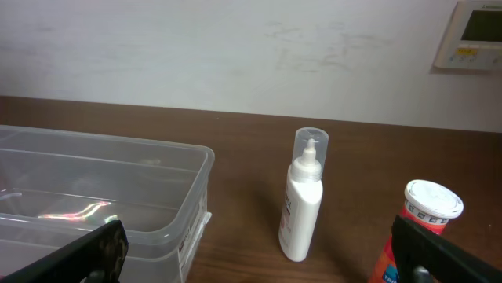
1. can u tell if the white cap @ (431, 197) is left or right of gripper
right
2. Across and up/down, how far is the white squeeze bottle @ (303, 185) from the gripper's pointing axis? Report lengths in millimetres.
right by 51 mm and down by 65 mm
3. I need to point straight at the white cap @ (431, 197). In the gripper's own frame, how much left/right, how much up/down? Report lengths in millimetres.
right by 124 mm and down by 35 mm
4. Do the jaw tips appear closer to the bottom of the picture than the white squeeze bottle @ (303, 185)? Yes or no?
yes
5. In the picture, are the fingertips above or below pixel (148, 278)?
above
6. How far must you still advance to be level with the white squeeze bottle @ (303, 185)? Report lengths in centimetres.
12.7 cm
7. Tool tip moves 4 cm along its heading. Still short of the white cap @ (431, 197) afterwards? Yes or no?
yes
